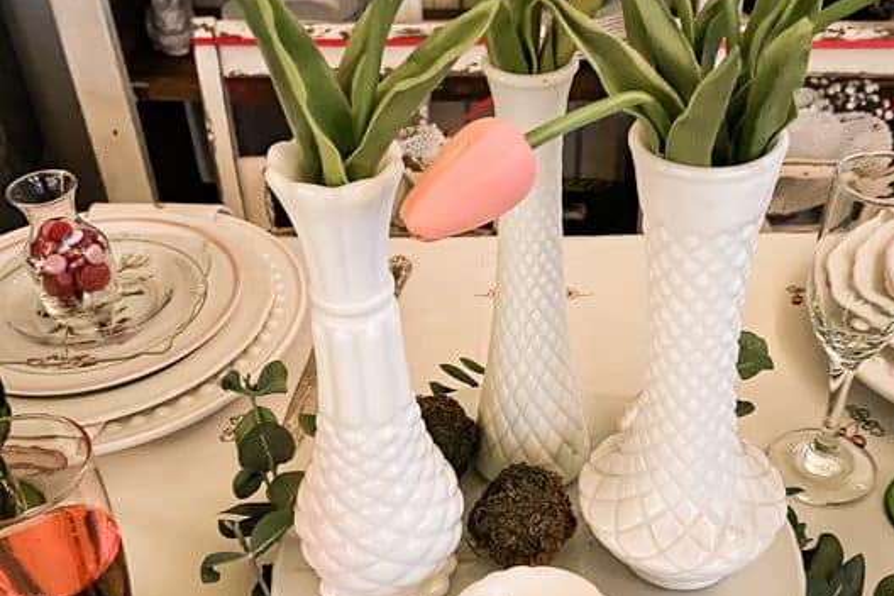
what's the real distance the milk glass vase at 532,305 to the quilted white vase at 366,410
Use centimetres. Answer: 12.4 cm
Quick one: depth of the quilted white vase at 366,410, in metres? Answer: 0.803 m
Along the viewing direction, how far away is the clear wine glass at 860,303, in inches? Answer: 37.4 in
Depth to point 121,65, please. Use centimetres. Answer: 200.3 cm
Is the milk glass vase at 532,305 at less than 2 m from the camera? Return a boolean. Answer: true
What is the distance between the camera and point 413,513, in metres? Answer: 0.829 m
